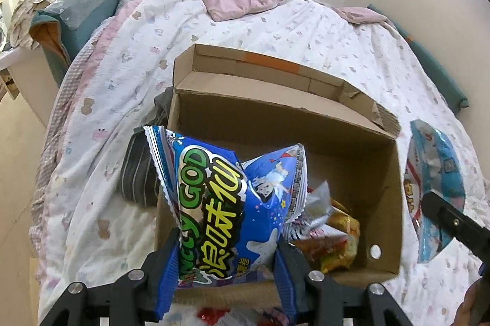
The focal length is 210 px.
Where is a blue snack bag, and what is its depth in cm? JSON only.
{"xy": [230, 208], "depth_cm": 9.5}
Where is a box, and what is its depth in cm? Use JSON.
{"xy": [248, 103], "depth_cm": 19.2}
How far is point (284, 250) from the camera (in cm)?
9.6
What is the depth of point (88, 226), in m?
0.239
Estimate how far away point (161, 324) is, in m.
0.197
